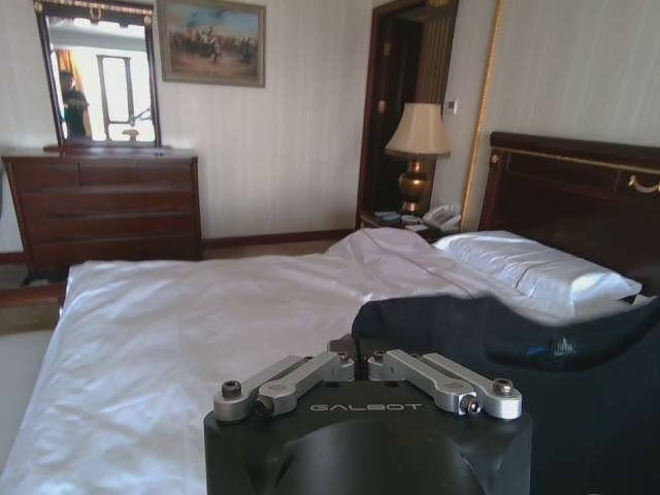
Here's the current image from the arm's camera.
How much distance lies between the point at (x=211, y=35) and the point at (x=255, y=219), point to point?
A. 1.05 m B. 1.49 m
B. 1.49 m
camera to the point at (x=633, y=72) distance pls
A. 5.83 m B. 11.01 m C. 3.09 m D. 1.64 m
D. 1.64 m
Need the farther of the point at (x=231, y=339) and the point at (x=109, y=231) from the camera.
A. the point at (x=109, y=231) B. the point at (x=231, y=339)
A. the point at (x=109, y=231)
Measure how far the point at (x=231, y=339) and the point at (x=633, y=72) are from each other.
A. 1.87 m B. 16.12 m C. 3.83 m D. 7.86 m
A. 1.87 m
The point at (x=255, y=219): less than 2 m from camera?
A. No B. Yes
A. No
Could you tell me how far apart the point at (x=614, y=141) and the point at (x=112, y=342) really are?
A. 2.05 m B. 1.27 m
A. 2.05 m
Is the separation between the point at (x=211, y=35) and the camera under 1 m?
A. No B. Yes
A. No
